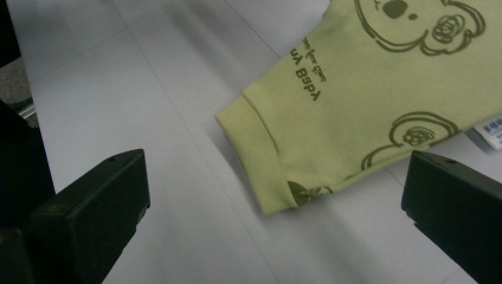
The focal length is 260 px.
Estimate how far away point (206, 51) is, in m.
0.22
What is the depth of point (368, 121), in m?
0.15
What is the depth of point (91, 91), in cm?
22.5
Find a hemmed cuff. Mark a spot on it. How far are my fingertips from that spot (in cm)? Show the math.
Where the fingertips would meet: at (270, 156), depth: about 11.2 cm
Hemmed cuff: at (261, 152), depth: about 14.6 cm
Ahead = object depth - fingertip depth = 14.6 - 11.2 = 3.4 cm
Right of the fingertips: about -0.3 cm
Down from the fingertips: about -0.1 cm
Total distance = sqrt(ahead^2 + right^2 + down^2) = sqrt(3.4^2 + (-0.3)^2 + (-0.1)^2) = 3.4 cm
